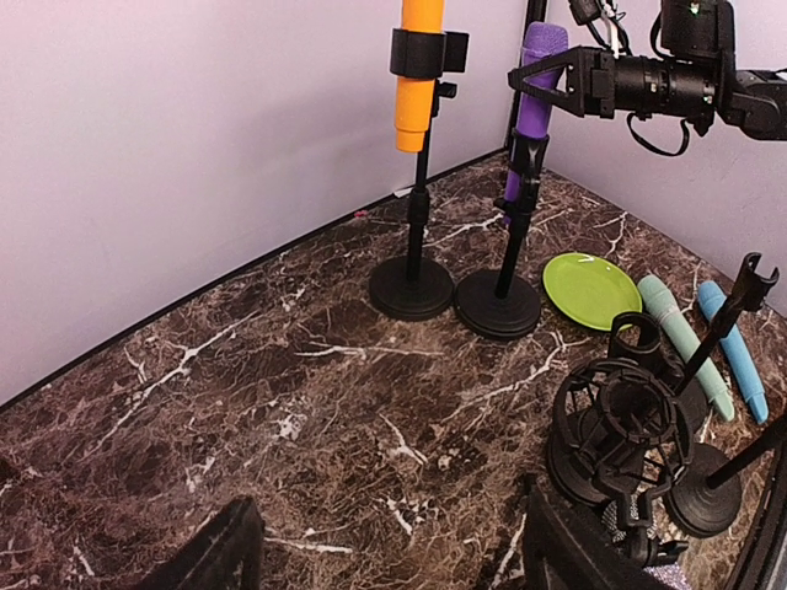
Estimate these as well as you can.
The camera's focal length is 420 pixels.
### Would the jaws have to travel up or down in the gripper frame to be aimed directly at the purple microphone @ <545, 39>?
up

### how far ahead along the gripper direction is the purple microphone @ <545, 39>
approx. 33.4cm

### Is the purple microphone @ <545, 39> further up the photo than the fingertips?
yes

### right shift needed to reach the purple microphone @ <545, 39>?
yes

